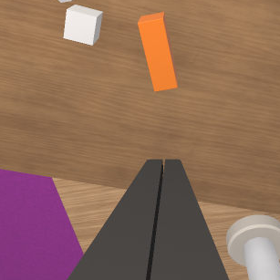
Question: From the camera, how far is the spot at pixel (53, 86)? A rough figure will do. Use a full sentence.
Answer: The estimated depth of the spot at pixel (53, 86) from the camera is 15 in.

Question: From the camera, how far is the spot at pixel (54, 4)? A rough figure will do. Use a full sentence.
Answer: The estimated depth of the spot at pixel (54, 4) from the camera is 13 in.

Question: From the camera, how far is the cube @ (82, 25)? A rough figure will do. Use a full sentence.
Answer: The estimated depth of the cube @ (82, 25) from the camera is 13 in.

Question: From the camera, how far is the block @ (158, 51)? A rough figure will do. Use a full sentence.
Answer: The estimated depth of the block @ (158, 51) from the camera is 13 in.

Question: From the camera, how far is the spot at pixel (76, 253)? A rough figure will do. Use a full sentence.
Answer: The estimated depth of the spot at pixel (76, 253) from the camera is 76 in.

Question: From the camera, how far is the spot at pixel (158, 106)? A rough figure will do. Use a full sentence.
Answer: The estimated depth of the spot at pixel (158, 106) from the camera is 15 in.

